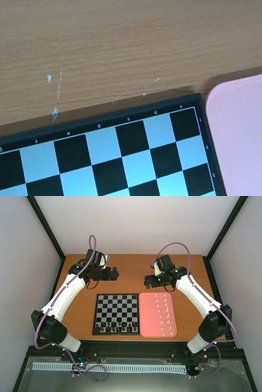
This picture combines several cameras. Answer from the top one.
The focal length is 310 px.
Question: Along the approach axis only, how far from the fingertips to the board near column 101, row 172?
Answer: ~16.7cm

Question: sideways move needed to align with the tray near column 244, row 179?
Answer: Right by 12.7cm

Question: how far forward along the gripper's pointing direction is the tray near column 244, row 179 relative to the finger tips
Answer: ~21.2cm

